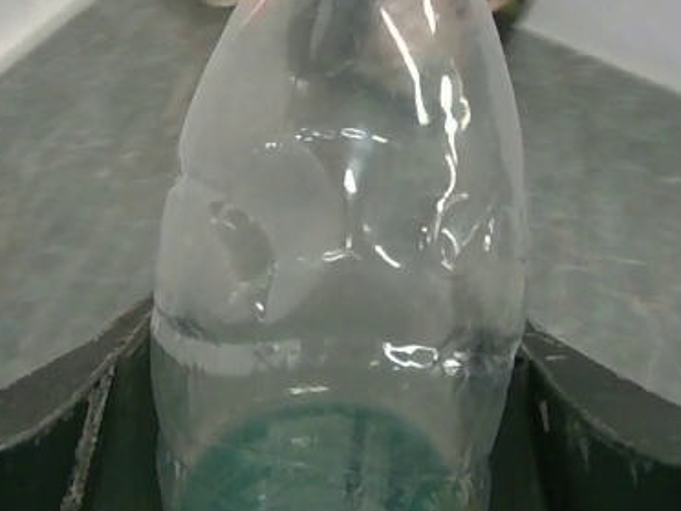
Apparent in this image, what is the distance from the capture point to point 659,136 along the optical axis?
0.646 meters

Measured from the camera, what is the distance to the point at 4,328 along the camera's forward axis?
530 millimetres

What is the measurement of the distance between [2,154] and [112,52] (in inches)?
5.79

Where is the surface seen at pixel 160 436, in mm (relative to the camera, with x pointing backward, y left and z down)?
(-108, 27, 27)

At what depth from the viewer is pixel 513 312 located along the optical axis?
0.099m

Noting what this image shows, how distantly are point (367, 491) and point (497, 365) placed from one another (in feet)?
0.076

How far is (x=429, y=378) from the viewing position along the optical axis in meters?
0.088

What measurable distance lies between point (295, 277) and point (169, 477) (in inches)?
1.50

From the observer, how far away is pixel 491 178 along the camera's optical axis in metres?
0.092

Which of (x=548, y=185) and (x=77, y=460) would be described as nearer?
(x=77, y=460)

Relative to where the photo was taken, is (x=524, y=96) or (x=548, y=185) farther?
(x=524, y=96)

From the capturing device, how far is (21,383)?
3.69 inches

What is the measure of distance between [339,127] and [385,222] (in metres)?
0.013

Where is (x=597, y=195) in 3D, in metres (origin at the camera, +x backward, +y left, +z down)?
(-0.610, -0.219, -0.052)

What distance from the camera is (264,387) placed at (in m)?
0.090

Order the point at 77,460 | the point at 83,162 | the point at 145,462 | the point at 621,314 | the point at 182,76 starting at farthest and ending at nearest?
1. the point at 182,76
2. the point at 83,162
3. the point at 621,314
4. the point at 145,462
5. the point at 77,460

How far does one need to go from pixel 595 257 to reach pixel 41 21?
0.572m

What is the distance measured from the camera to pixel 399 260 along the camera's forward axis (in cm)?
8.7

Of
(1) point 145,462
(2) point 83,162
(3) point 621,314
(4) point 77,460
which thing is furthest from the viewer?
(2) point 83,162

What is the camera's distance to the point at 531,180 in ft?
2.017

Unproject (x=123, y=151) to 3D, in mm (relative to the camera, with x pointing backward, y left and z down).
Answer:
(-618, 189, -91)

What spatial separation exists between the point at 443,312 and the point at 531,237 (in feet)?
1.699

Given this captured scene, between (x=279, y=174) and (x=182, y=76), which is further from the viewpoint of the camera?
(x=182, y=76)
